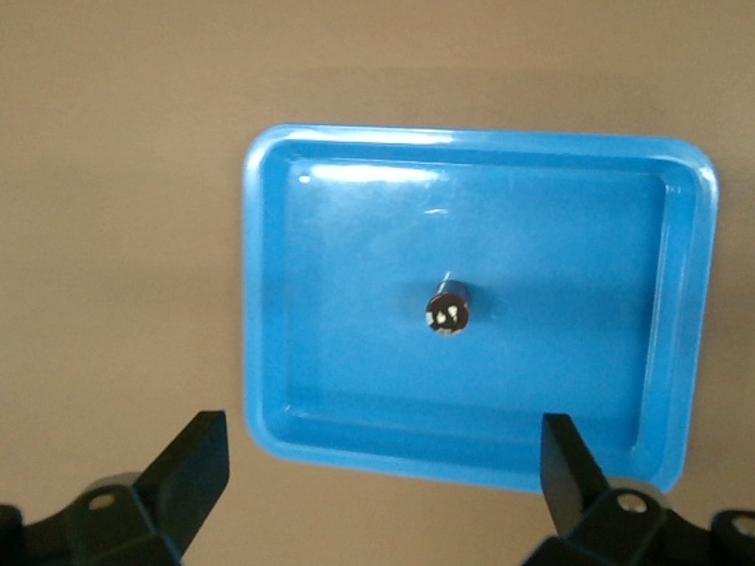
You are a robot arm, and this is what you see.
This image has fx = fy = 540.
axial distance tip to the tray located at column 269, row 318 = 25.6 centimetres
